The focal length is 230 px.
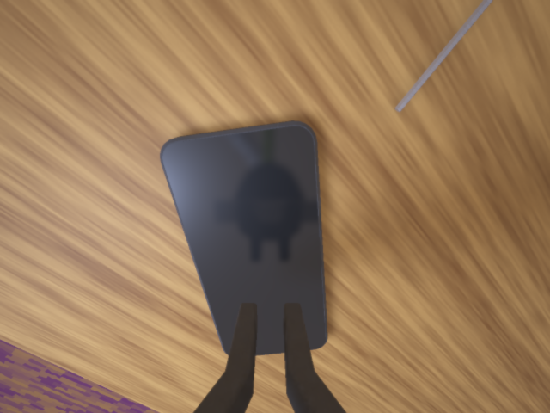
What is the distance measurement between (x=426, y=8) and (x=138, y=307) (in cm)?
22.7

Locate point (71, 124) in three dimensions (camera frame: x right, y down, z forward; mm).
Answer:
(-98, -39, 110)

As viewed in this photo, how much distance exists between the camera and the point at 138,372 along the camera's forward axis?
185 millimetres

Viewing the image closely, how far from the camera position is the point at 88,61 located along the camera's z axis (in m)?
0.100

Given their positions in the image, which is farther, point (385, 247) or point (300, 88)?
point (385, 247)

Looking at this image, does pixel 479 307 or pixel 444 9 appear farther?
pixel 479 307

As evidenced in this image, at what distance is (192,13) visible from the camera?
94mm

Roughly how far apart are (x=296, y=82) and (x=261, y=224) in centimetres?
7.1

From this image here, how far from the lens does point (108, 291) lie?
15.1 centimetres

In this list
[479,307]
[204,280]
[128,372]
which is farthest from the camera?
[128,372]

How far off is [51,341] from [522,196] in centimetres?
32.6

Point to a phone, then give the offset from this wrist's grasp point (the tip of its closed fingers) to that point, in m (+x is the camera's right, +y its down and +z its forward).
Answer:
(253, 224), offset (-0.010, -0.044, 0.011)

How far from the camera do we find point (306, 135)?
0.106 metres

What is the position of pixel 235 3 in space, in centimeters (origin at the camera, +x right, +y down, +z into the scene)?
(-1.6, -8.3, 9.3)

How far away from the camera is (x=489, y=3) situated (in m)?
0.093

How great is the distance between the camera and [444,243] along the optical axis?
14.2 centimetres

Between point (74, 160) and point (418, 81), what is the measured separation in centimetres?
17.1

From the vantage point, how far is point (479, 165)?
12.2 cm
